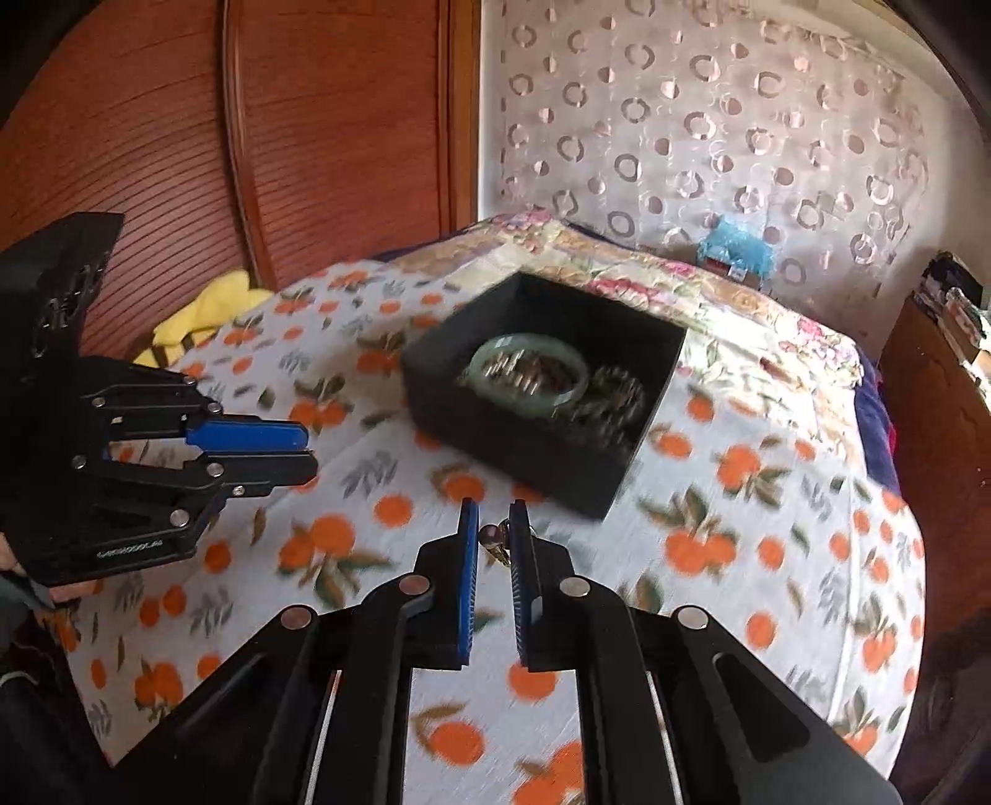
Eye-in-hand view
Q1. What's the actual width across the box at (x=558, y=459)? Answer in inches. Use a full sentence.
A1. The real width of the box at (x=558, y=459) is roughly 5.6 in.

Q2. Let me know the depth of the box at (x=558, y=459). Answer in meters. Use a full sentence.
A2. Relative to the camera, the box at (x=558, y=459) sits at a depth of 0.170 m.

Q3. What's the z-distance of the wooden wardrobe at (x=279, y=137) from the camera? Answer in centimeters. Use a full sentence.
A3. The camera sees the wooden wardrobe at (x=279, y=137) at a depth of 59.5 cm.

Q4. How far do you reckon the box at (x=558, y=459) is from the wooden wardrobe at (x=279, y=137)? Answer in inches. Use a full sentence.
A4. A string stretched from the box at (x=558, y=459) to the wooden wardrobe at (x=279, y=137) would measure 37.2 in.

